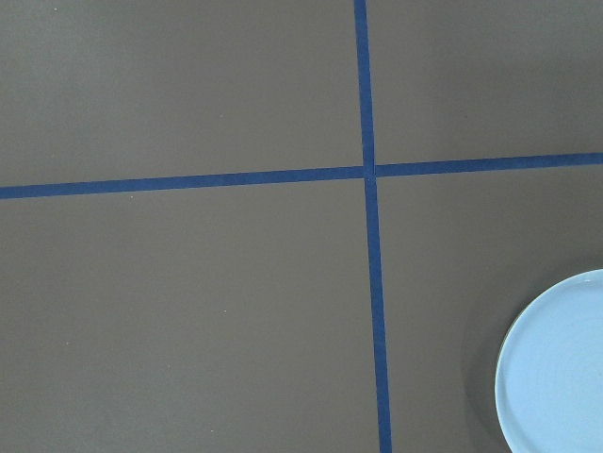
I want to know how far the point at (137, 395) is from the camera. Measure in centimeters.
37.4 cm from the camera.
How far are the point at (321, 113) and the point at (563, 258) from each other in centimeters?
About 23.3 cm apart.
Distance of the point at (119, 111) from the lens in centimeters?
Depth: 37.6 cm.
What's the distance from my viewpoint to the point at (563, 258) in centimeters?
Close to 36.5 cm.
